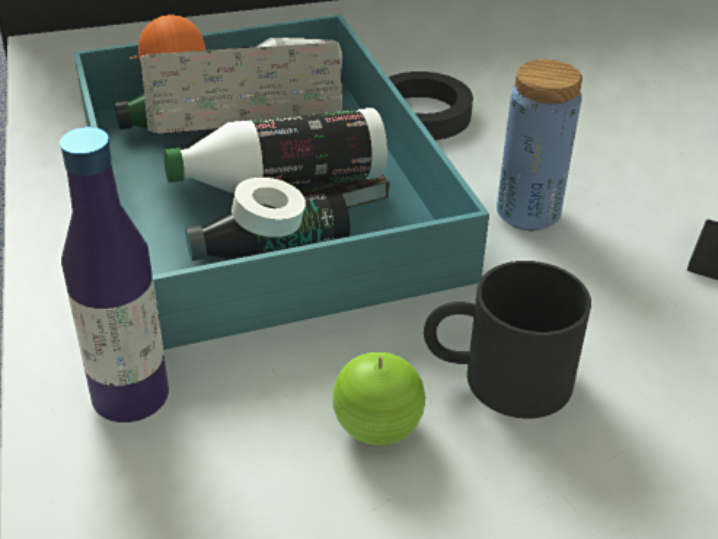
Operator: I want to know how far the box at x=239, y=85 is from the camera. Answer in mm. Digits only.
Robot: 933
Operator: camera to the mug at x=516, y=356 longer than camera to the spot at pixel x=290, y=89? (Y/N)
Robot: N
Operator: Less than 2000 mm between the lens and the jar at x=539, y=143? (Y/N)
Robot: Y
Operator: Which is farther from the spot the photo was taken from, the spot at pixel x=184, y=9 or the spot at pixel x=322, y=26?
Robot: spot at pixel x=184, y=9
